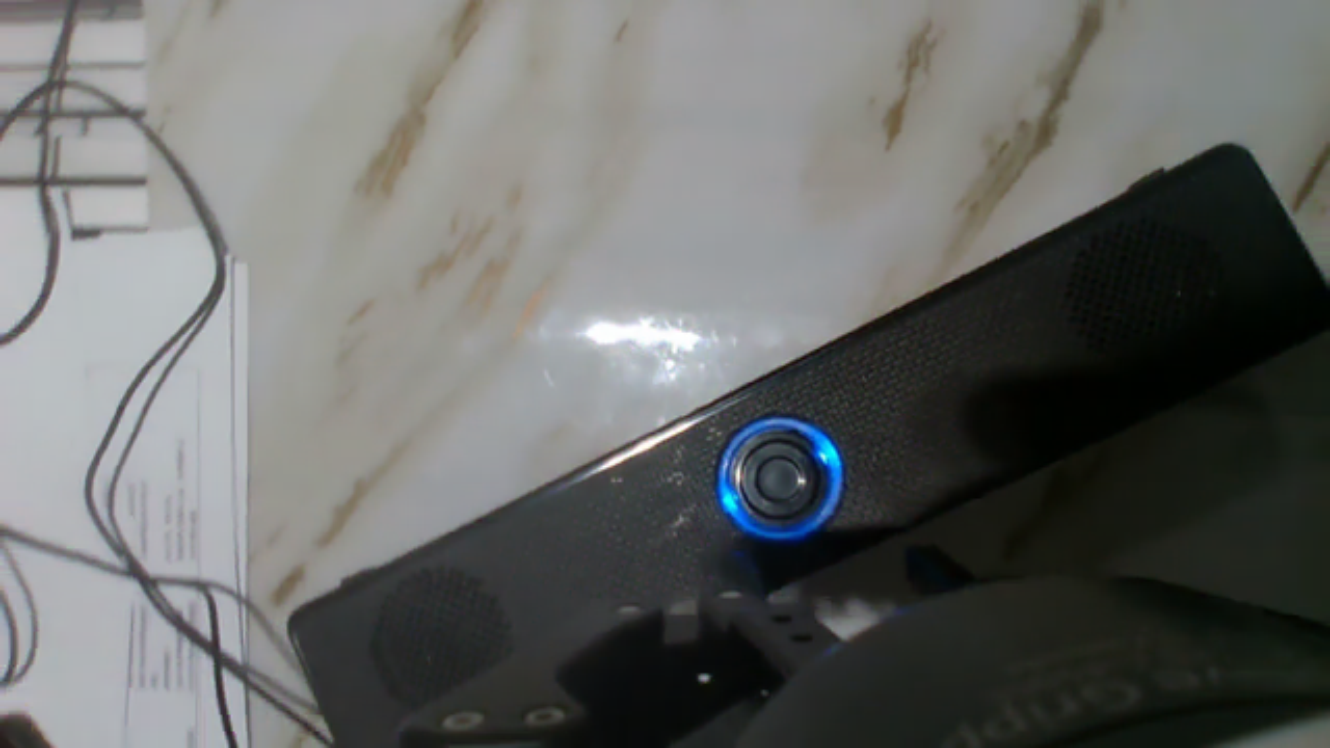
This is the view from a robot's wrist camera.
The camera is 0.334 m above the table.
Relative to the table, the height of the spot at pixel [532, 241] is 0.000 m.
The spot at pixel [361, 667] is 0.059 m above the table.
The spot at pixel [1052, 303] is 0.058 m above the table.
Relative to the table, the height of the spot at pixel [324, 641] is 0.059 m.
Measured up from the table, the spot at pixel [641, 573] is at 0.058 m.
